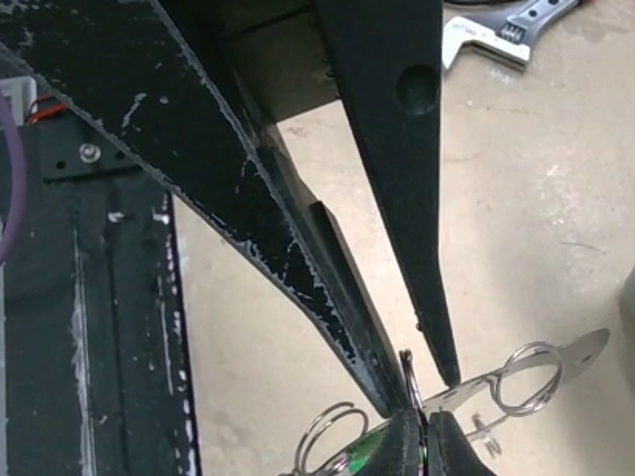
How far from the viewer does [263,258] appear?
0.130 metres

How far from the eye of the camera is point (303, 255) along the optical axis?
0.131m

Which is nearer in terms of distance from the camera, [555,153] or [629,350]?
[629,350]

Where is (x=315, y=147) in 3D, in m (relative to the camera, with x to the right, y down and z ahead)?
(0.001, -0.065, 0.496)

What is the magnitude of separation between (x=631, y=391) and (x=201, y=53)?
0.394 meters

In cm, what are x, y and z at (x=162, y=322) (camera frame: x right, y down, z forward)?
(-9.9, 5.6, 46.1)

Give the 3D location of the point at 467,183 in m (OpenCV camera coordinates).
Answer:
(0.107, -0.039, 0.471)

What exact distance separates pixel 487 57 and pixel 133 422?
1.167 feet

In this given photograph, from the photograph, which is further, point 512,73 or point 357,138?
point 512,73

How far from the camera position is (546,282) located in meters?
0.438

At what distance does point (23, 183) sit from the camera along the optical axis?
1.448 ft

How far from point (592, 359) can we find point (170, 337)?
27.6 cm

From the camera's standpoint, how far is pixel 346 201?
478mm

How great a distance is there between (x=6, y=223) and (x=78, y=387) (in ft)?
0.358

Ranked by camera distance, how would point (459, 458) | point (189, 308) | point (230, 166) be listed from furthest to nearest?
point (189, 308), point (230, 166), point (459, 458)

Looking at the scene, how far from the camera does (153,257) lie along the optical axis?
0.477m

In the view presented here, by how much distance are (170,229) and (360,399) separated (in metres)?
0.175

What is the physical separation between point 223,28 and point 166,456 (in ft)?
1.180

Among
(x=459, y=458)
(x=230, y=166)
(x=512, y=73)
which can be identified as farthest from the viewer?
(x=512, y=73)

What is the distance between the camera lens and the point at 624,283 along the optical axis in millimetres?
412

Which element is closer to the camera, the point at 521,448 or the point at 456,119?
the point at 521,448

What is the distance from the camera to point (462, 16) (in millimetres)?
515

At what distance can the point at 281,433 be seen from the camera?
0.429m
